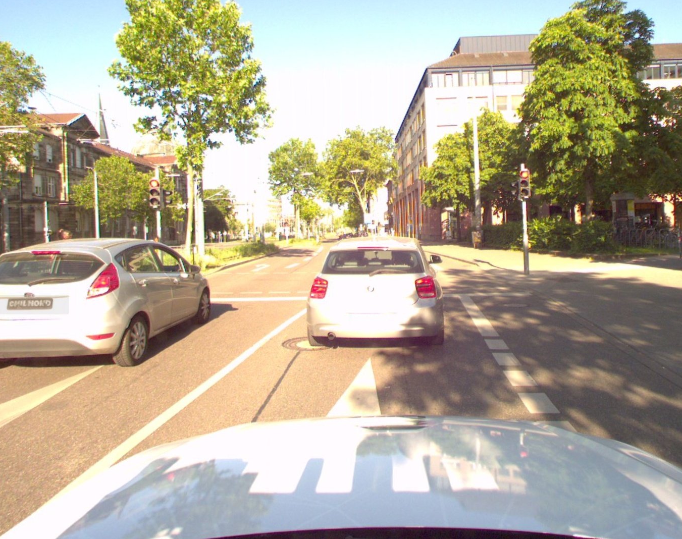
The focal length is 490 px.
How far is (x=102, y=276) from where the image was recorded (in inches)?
219

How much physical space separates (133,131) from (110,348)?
56.2 ft

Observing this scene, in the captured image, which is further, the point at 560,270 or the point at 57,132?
the point at 57,132

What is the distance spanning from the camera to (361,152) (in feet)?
257

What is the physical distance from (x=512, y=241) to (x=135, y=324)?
26.0 m

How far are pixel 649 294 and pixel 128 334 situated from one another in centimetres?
933

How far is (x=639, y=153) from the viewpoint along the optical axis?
757 inches

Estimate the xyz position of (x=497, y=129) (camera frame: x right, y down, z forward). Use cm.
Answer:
(1161, -1017, 3453)

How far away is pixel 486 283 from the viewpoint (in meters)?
13.2

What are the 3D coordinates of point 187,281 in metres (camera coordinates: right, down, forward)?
(-2.24, 0.16, 7.50)

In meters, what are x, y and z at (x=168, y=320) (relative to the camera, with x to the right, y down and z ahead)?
(-2.30, 0.65, 6.90)

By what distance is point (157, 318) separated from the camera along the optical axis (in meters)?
6.14

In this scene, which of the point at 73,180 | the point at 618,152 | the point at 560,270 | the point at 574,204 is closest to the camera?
the point at 560,270

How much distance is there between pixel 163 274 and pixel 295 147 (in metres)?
56.8

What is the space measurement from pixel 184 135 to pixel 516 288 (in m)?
14.5

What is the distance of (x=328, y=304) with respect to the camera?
5963 millimetres

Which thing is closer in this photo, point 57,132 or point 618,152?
point 618,152

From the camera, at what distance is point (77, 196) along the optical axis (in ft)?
210

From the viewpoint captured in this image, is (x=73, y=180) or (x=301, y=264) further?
(x=73, y=180)

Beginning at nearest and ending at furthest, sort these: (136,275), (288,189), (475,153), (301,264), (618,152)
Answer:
(136,275) < (618,152) < (301,264) < (475,153) < (288,189)

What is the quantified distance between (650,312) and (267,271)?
44.5 ft

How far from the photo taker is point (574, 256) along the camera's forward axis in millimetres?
20016

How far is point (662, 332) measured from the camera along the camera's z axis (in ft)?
20.9
